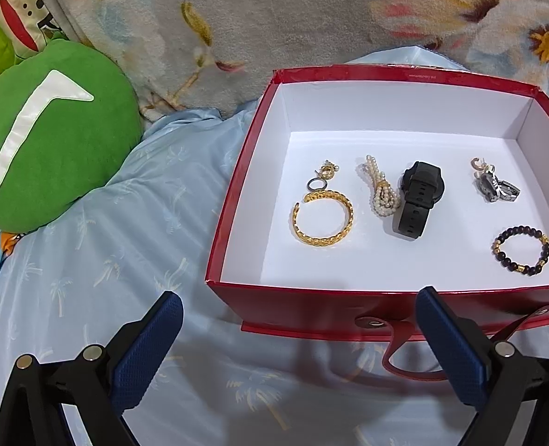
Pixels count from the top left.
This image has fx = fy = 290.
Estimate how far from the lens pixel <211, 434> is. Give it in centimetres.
17
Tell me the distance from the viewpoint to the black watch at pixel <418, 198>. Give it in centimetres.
22
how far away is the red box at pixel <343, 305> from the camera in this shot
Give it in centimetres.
15
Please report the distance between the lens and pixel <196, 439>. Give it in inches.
6
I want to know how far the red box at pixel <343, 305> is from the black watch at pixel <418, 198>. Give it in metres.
0.13
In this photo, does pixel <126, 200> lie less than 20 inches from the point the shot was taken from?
Yes
